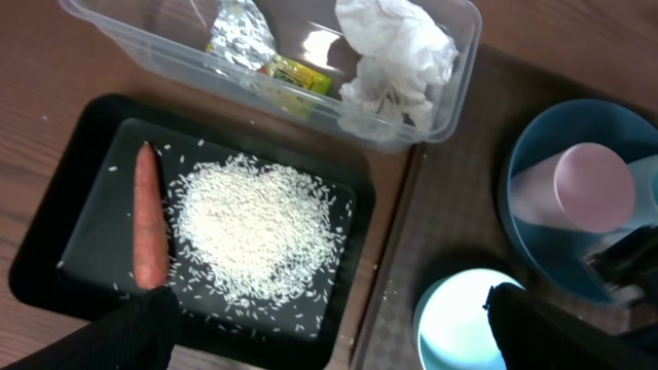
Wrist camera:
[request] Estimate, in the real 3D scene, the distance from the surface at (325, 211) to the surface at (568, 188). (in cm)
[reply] 21.4
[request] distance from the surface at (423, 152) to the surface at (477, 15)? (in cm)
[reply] 13.6
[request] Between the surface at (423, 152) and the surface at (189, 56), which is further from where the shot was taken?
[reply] surface at (423, 152)
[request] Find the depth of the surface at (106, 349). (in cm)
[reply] 6.6
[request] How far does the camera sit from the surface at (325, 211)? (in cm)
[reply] 33.7
